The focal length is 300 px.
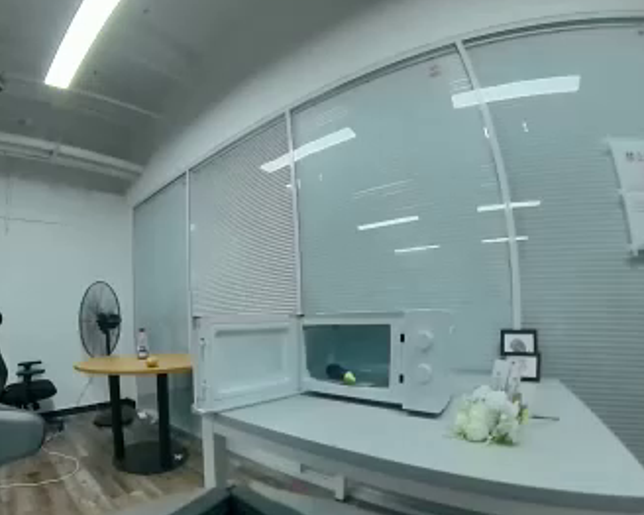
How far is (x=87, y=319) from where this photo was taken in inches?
88.04

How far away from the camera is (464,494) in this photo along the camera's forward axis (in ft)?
1.21

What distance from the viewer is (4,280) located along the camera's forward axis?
5.858ft

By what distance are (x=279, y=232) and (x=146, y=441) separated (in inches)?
73.27

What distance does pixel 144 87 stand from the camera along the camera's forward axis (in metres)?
2.60

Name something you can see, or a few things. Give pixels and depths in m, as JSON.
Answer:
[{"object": "microwave", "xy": [370, 356], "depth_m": 0.883}]

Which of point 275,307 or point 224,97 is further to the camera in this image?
point 224,97

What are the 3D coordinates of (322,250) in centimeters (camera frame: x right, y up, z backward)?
(0.6, 3.9, -171.7)

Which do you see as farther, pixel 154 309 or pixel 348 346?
pixel 154 309

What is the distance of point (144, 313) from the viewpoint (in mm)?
2603

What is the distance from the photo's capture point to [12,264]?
188.1 centimetres

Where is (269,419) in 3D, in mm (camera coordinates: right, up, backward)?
(-107, -374, -617)

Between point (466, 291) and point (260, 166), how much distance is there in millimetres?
1471

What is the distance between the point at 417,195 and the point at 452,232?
0.24 metres

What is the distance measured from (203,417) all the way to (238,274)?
4.577 feet

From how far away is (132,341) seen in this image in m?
2.67

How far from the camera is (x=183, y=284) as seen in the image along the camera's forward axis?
2.32m

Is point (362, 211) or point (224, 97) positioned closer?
point (362, 211)
